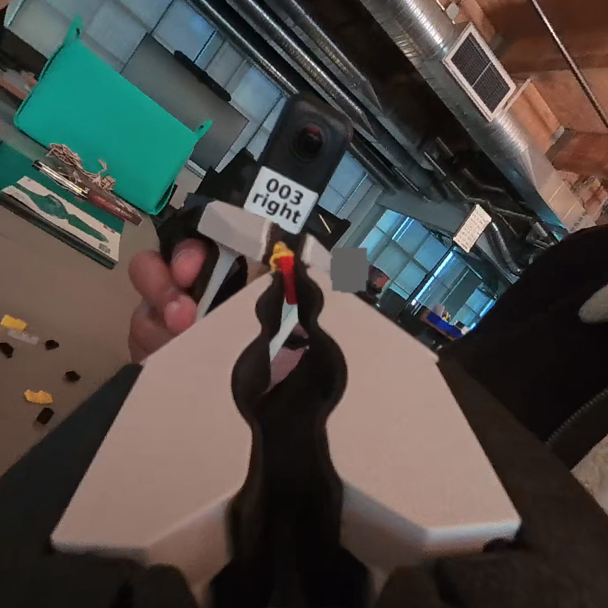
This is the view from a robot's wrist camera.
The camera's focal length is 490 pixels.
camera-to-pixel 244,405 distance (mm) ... 91
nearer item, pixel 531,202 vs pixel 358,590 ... pixel 358,590
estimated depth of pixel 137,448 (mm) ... 76
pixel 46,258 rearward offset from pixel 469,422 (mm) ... 491
